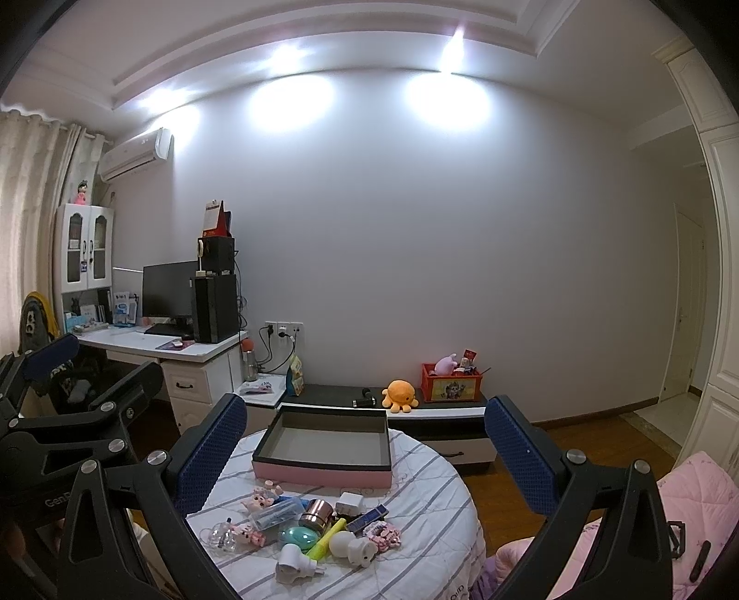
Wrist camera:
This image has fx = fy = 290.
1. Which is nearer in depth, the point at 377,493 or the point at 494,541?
point at 377,493
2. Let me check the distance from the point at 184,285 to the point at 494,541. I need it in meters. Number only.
2.2
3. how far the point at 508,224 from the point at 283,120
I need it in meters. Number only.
1.6
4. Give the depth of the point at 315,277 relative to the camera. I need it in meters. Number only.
1.6
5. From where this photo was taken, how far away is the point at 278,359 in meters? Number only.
1.7
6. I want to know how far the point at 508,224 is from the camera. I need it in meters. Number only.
1.5
